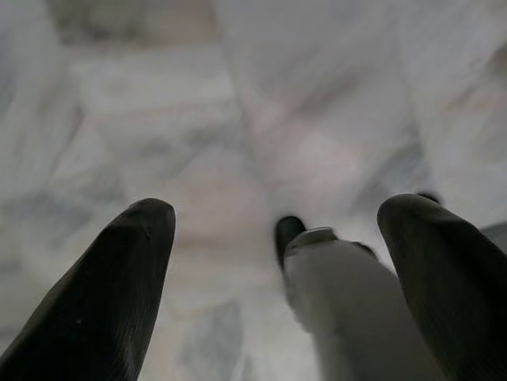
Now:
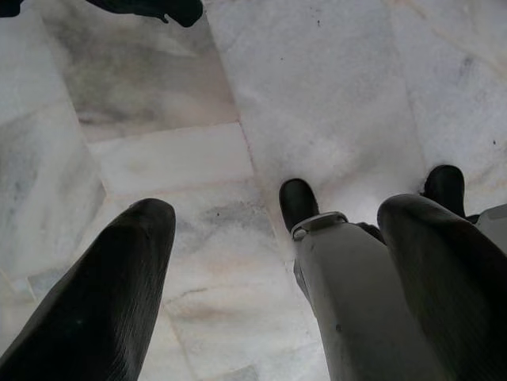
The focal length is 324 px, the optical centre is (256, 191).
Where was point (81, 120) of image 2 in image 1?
[62, 39]
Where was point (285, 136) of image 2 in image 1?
[268, 57]
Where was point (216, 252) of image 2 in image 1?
[196, 175]
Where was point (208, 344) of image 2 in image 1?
[186, 276]
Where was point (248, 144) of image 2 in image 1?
[230, 64]
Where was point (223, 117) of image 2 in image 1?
[206, 36]
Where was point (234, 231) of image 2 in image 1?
[215, 153]
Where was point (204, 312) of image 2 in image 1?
[183, 240]
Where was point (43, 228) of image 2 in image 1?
[17, 153]
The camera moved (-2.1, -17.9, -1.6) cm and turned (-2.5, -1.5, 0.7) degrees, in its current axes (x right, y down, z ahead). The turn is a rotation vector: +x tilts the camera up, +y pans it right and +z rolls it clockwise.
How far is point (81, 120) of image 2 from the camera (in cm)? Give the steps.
Same point in image 1: (62, 39)
Lens distortion: small
Corrected for the turn = (62, 39) rotated by (2.5, 1.5, -0.7) degrees = (67, 26)
Parallax in y = 26 - 120 = -94 px
Pixels from centre = 26 - 191 = -165 px
Depth = (focal length * move down - pixels from centre * move ahead) / parallax = (324 * (-17.9) - (-165) * (-1.6)) / (-94) = (-5799.6 - 264) / (-94) = -6063.6 / (-94) = 64.5 cm
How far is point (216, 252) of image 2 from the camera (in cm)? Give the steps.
Same point in image 1: (196, 175)
Lens distortion: small
Corrected for the turn = (196, 175) rotated by (2.5, 1.5, -0.7) degrees = (204, 162)
Parallax in y = 162 - 252 = -90 px
Pixels from centre = 162 - 191 = -29 px
Depth = (focal length * move down - pixels from centre * move ahead) / parallax = (324 * (-17.9) - (-29) * (-1.6)) / (-90) = (-5799.6 - 46.4) / (-90) = -5846 / (-90) = 65.0 cm
